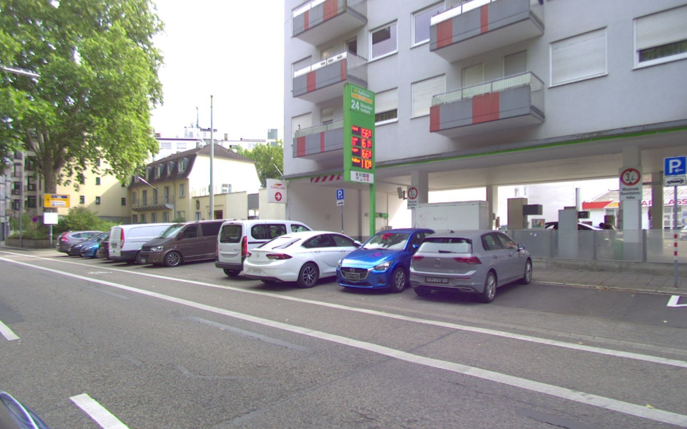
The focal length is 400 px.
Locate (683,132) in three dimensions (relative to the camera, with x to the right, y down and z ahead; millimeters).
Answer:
(9078, -2122, 10610)

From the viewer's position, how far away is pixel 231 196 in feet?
142

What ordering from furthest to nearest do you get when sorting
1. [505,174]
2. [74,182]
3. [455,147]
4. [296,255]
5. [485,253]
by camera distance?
[74,182], [505,174], [455,147], [296,255], [485,253]

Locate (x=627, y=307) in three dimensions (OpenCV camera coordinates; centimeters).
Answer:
(527, 167, 733)

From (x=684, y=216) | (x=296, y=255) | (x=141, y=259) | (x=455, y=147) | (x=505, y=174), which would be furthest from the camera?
(x=684, y=216)

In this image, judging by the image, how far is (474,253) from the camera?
803 centimetres

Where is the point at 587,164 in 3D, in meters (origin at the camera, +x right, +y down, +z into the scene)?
(9.78, -1.93, 15.99)

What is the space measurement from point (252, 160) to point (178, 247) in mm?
48798

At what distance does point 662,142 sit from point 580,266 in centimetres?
426

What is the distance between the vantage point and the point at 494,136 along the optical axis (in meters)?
14.1

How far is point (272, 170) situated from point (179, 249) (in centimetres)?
4308

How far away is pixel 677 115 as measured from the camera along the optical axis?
35.0 feet

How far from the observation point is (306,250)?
10.8m

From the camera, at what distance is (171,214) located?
5124cm

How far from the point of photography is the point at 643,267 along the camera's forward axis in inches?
436

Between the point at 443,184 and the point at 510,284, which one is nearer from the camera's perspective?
the point at 510,284

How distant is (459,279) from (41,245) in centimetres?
4371

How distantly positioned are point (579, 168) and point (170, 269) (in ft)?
58.5

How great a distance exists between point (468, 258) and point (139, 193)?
5989 cm

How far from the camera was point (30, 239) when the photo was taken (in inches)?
1599

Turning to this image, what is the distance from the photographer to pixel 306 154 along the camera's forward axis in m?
18.6

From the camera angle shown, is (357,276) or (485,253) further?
(357,276)

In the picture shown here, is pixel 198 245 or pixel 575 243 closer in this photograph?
pixel 575 243
